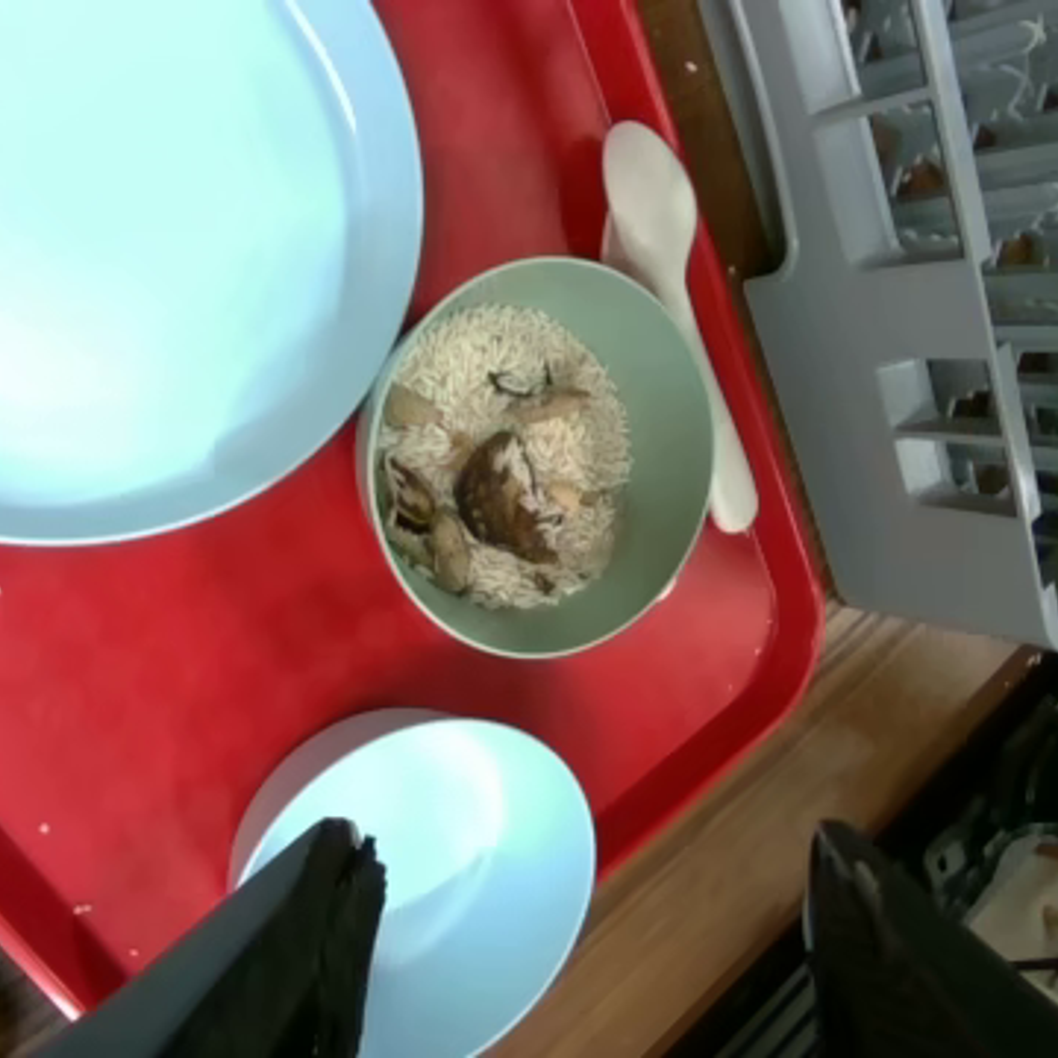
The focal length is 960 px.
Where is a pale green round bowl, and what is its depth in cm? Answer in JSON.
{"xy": [606, 310], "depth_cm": 30.3}
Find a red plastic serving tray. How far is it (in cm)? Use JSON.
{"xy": [57, 747], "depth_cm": 26.7}
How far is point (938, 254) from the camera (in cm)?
30.4
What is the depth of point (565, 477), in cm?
31.9
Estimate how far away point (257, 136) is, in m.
0.27
